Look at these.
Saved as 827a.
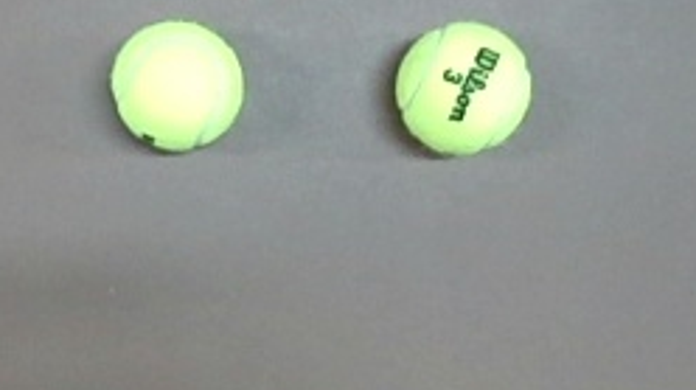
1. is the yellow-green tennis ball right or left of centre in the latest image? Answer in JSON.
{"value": "left"}
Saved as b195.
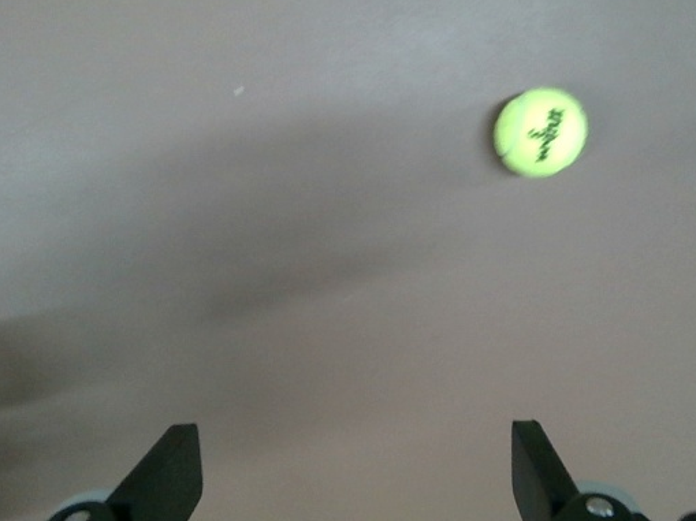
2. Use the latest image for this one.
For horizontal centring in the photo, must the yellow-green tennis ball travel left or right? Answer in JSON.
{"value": "left"}
